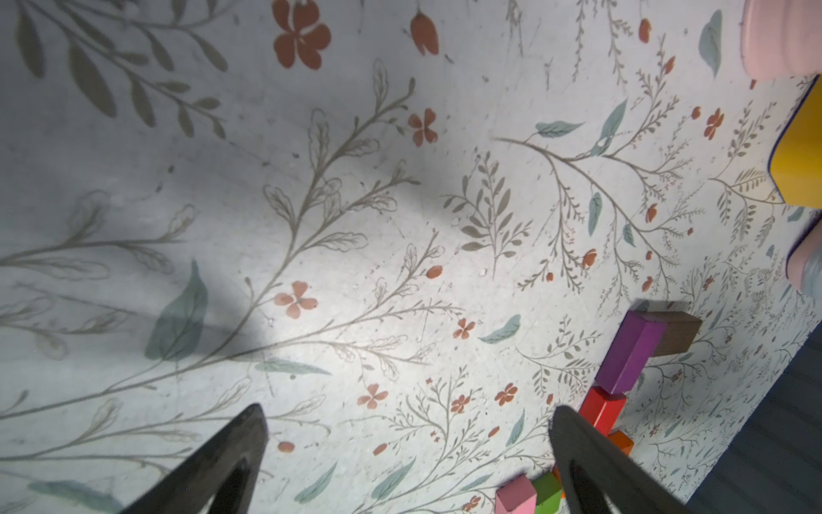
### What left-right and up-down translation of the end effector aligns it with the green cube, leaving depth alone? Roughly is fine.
right: 11 centimetres / down: 18 centimetres

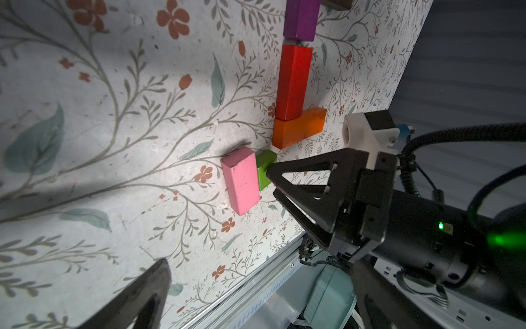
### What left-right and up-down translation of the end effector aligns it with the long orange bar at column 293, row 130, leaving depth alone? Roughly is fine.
right: 3 centimetres / up: 3 centimetres

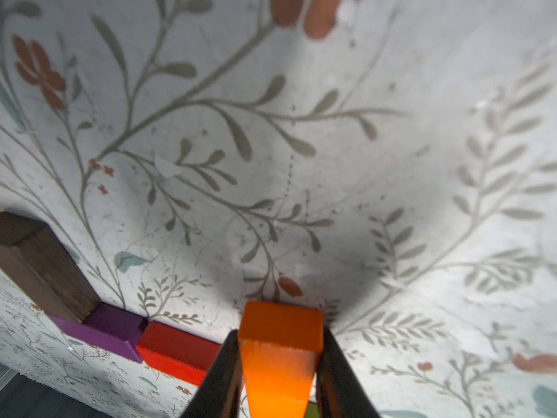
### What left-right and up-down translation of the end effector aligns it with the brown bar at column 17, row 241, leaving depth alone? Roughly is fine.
left: 12 centimetres / up: 3 centimetres

